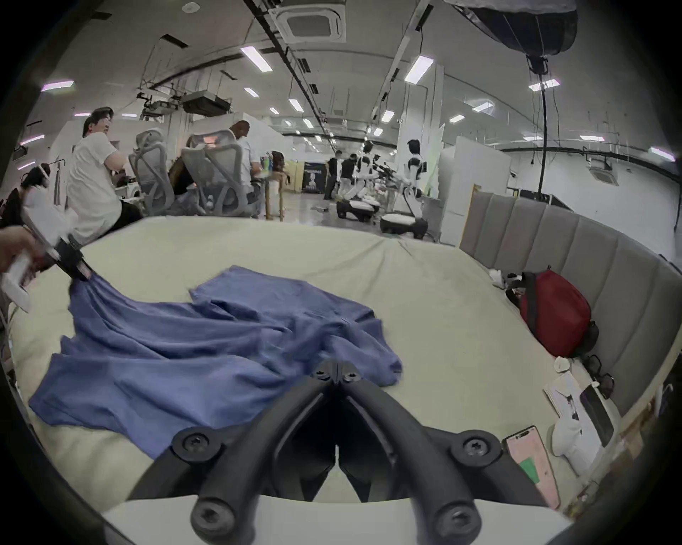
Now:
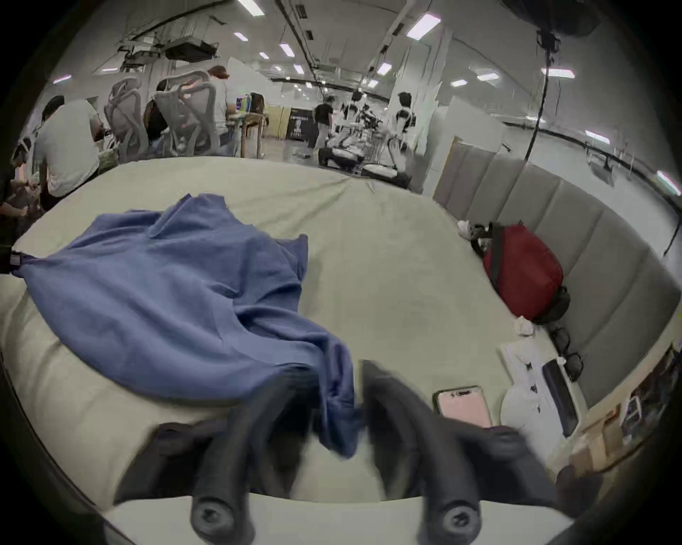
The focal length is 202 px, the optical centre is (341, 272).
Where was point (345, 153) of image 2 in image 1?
[362, 204]
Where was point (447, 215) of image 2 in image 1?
[477, 265]
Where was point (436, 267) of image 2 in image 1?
[484, 326]
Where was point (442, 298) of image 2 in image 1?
[495, 357]
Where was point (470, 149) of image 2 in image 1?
[491, 197]
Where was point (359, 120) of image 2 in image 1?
[372, 170]
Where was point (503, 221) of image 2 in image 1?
[533, 269]
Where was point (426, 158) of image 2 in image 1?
[440, 201]
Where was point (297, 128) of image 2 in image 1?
[312, 182]
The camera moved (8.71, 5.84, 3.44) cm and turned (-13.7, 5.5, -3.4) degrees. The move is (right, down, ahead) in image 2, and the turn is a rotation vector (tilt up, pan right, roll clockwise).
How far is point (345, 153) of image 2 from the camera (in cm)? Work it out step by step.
Match in image 1: (362, 204)
Lens distortion: too large to triangulate
Depth ≈ 320.0 cm
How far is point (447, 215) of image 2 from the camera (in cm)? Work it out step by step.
Match in image 1: (477, 265)
Lens distortion: too large to triangulate
Depth ≈ 77.3 cm
